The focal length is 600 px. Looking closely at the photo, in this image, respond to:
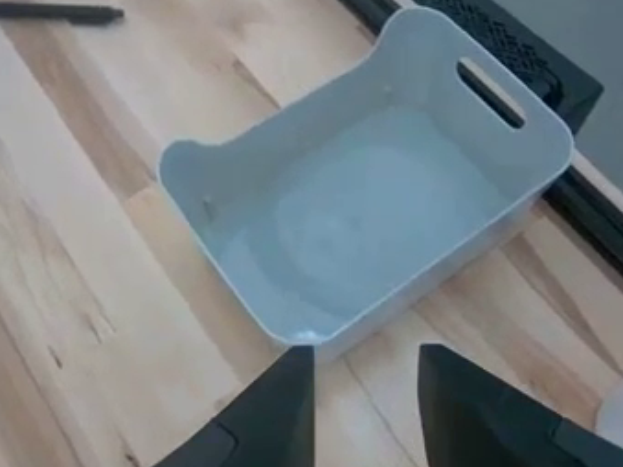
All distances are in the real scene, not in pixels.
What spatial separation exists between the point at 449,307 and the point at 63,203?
0.26 m

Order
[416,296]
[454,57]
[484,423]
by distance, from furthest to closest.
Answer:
1. [454,57]
2. [416,296]
3. [484,423]

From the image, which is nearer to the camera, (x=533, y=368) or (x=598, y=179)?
(x=533, y=368)

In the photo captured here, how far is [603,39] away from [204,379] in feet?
5.37

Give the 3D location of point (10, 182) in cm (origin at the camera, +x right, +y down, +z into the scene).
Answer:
(-20.6, -3.4, 40.7)

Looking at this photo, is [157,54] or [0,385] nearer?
[0,385]

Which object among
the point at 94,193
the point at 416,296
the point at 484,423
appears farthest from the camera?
the point at 94,193

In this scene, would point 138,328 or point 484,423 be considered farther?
point 138,328

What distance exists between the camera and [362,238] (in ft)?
1.26

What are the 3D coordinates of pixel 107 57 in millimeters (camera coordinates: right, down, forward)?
(-154, -132, 455)

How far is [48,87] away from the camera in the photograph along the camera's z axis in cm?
44.4

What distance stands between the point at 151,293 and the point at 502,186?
233mm

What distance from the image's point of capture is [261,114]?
0.43 metres

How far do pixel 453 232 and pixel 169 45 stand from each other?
255 millimetres

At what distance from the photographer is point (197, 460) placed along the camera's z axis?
0.210 ft

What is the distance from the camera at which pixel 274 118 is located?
35.9cm

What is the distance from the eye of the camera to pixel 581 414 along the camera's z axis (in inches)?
13.10

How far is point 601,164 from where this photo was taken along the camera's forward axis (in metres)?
1.43

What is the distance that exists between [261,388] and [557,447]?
0.132ft

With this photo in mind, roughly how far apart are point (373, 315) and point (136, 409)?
0.490 ft

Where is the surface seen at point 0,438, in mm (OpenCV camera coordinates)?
(-177, 117, 331)

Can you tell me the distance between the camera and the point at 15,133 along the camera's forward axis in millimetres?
426

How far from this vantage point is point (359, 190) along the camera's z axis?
399 mm
